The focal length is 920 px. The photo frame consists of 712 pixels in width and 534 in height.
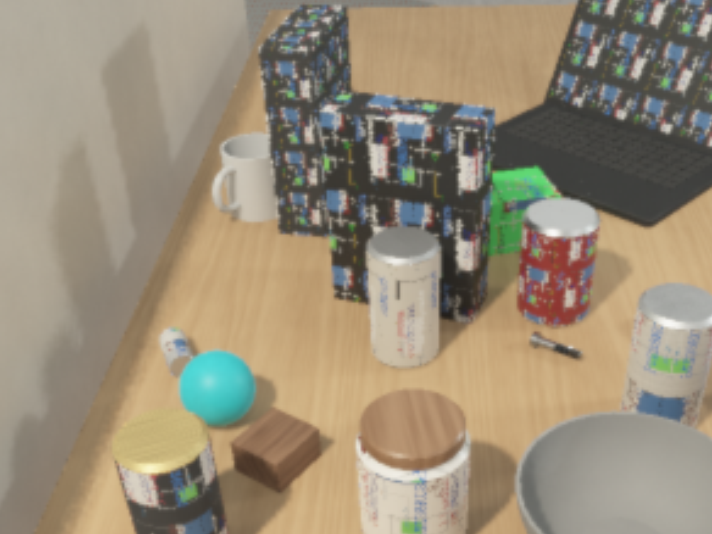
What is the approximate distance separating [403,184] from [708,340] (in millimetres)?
315

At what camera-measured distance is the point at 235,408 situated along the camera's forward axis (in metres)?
0.787

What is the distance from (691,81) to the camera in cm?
124.2

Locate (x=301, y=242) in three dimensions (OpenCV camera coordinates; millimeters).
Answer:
(-64, -27, 1092)

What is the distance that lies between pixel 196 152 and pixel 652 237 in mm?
730

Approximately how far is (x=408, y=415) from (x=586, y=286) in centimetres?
33.2

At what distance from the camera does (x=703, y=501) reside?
672 millimetres

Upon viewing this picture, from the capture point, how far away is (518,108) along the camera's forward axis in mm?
1406

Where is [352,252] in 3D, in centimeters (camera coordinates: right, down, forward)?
(-0.3, -1.4, 94.6)

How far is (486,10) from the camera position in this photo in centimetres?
181.7

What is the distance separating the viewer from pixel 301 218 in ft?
3.585

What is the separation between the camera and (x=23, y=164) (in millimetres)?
849

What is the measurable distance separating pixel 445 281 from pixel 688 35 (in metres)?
0.578

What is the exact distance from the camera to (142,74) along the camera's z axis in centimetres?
121.0
